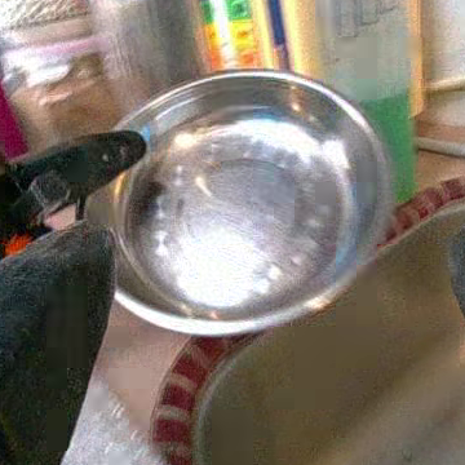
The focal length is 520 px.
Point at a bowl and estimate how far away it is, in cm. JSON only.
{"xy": [247, 209], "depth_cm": 28.0}
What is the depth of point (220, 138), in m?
0.301
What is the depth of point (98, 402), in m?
0.227
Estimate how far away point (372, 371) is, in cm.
36.9
